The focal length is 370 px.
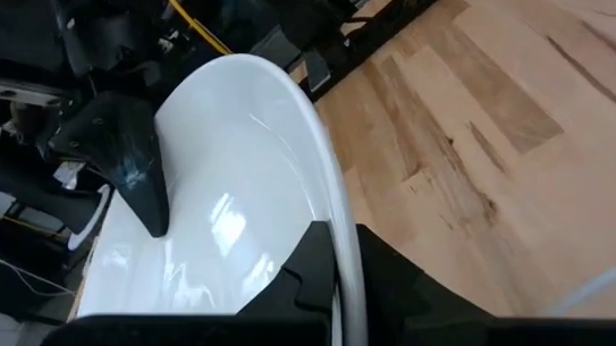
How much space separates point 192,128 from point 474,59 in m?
0.43

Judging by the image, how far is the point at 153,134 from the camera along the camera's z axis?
197 mm

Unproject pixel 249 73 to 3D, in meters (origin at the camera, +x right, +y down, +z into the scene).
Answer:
(-0.023, -0.039, 0.144)

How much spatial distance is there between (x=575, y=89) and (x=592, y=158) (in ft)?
0.28

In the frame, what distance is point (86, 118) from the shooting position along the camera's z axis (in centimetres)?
19.2

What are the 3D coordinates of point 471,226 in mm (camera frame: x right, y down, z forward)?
(166, 55, 378)

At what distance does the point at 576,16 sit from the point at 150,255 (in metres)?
0.50

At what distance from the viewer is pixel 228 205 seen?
176 mm

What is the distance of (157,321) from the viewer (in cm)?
3.4

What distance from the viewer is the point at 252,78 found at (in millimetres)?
145

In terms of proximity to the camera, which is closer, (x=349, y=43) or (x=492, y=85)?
(x=492, y=85)

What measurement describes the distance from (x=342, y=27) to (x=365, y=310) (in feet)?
2.27

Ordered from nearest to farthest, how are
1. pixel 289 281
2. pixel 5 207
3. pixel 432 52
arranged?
pixel 289 281 → pixel 432 52 → pixel 5 207

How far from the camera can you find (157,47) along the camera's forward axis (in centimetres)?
22.4

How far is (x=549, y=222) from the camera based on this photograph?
32.9 cm

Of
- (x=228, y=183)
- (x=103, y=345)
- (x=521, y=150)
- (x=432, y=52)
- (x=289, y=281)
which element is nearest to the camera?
(x=103, y=345)

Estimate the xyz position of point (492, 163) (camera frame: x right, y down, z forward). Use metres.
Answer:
(0.197, -0.010, 0.397)

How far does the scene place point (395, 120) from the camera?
0.54 metres

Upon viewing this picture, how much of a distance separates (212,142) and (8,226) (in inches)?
153.46

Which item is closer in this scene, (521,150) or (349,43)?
(521,150)

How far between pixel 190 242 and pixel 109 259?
51mm

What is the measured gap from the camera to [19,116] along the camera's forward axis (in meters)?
0.20

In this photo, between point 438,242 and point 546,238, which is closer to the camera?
point 546,238
